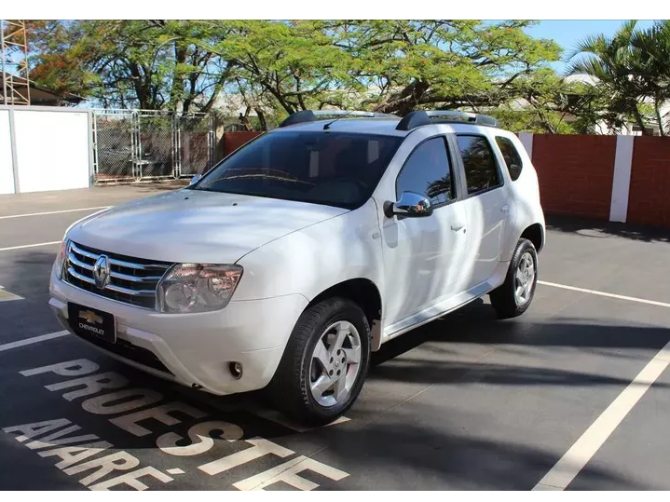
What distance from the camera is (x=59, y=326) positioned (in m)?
5.74

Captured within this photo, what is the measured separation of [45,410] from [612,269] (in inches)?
284

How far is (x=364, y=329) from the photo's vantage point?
406 centimetres

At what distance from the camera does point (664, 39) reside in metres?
11.8

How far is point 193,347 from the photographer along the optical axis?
3.41m

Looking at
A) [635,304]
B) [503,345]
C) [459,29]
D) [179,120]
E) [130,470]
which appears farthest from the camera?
[179,120]

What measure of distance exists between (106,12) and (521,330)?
4655 mm

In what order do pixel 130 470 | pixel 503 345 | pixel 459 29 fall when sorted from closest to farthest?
pixel 130 470, pixel 503 345, pixel 459 29

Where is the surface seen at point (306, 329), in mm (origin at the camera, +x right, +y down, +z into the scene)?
(-158, 429, 3624)

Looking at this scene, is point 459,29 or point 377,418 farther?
point 459,29

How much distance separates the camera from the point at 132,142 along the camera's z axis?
20.1 m

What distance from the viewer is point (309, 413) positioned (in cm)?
375

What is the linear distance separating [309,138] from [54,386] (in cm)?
252

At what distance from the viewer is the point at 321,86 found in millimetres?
18216

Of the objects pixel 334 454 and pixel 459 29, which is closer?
pixel 334 454

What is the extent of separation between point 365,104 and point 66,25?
12970 mm

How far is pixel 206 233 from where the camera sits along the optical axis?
3.67 metres

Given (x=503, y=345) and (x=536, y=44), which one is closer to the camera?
(x=503, y=345)

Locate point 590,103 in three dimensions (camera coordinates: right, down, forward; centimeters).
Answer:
(537, -309, 1393)

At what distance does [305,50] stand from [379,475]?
14824mm

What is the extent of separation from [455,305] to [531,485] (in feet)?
6.17

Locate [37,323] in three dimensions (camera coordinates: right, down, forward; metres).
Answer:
(-2.62, 0.64, 5.83)

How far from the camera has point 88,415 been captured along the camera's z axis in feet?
13.2
